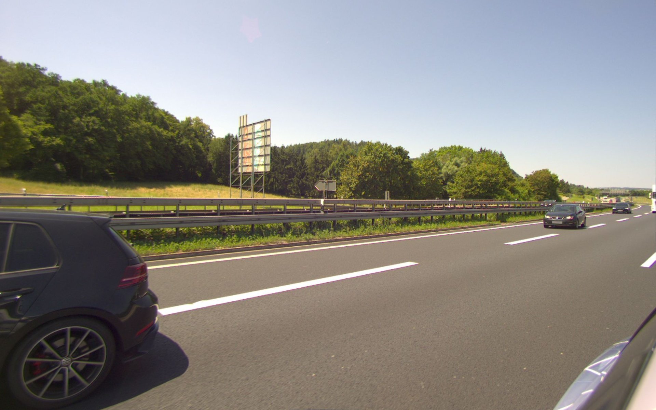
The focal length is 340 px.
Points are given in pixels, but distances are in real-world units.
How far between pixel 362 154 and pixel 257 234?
41.7 meters

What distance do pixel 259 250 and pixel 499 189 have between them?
75.8 meters

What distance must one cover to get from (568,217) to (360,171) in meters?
32.0

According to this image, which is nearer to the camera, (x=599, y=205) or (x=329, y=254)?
(x=329, y=254)

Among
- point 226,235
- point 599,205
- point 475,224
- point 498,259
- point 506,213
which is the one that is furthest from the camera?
point 599,205

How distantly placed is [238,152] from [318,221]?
1974 cm

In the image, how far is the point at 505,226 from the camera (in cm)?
2111

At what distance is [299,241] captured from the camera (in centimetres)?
1234

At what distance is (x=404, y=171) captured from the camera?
2056 inches

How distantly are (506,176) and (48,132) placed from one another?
347 feet

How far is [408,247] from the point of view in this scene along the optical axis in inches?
435

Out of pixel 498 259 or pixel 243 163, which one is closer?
pixel 498 259

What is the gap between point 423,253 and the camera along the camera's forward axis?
9.87 metres

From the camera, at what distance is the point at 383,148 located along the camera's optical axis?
51.7 metres

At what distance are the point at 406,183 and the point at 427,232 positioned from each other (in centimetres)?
3845

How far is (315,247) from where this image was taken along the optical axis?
1139cm

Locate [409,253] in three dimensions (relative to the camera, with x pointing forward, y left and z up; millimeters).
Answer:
(9830, -2497, -1464)

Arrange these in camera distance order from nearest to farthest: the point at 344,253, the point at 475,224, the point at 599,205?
1. the point at 344,253
2. the point at 475,224
3. the point at 599,205

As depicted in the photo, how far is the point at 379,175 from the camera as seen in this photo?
51563 millimetres

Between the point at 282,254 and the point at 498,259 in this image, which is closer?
the point at 498,259

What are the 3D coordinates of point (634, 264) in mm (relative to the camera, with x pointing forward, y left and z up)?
(8029, -7373, -1449)

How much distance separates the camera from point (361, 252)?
9946mm

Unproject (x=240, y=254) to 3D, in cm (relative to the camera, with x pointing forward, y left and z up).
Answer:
(987, 243, -148)
